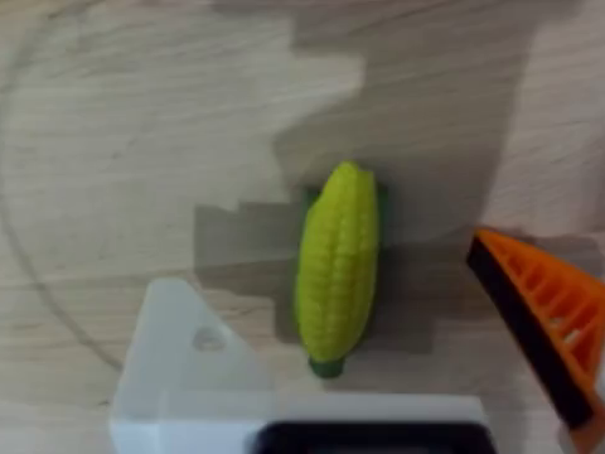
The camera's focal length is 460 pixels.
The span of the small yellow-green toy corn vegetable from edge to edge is 1.2 inches.
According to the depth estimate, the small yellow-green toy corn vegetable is 7.0 inches from the camera.
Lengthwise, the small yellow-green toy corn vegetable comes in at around 3.8 inches.
